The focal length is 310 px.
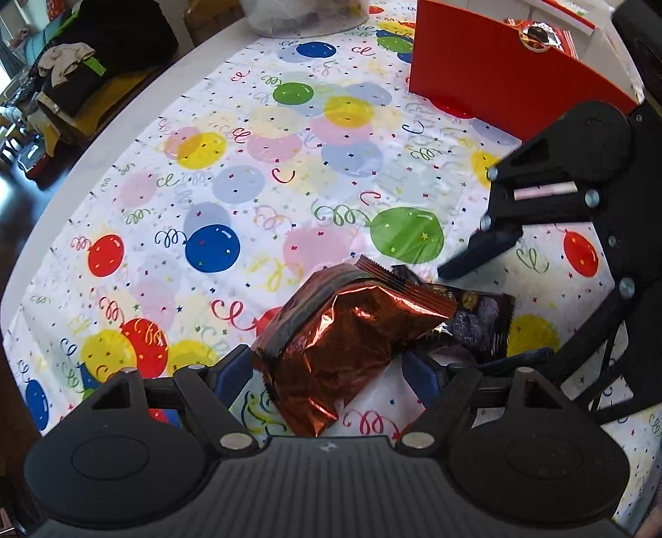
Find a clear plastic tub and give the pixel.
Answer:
[306,16]

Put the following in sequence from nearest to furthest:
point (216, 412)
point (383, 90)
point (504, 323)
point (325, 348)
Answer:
point (216, 412), point (325, 348), point (504, 323), point (383, 90)

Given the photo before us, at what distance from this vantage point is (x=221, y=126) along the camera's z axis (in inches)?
10.43

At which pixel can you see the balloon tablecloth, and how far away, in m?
(248, 186), 0.234 m

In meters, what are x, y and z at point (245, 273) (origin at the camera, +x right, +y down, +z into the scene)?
(-0.056, -0.001, 0.207)

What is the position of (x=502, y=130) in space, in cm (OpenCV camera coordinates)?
(17.1, -14.2, 24.3)

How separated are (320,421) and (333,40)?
415 mm

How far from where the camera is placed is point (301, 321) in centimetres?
13.7

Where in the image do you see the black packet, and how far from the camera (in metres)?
(480,318), 0.157 metres

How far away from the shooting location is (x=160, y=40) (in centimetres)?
119.2

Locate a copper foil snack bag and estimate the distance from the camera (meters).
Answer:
[352, 339], 0.132 meters

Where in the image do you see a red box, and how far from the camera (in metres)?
[496,91], 0.212 metres

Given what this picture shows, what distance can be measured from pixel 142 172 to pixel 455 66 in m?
0.312

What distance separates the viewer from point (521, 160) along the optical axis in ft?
0.419

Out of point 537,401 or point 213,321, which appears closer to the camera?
point 537,401

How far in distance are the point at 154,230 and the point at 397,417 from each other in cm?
23.0

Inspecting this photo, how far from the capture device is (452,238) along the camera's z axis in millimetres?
205

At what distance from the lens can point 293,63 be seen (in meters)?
0.299

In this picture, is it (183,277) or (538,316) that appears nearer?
(538,316)

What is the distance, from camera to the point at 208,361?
0.612 ft

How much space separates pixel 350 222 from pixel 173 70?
1.199ft

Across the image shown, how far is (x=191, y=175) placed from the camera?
0.245 m
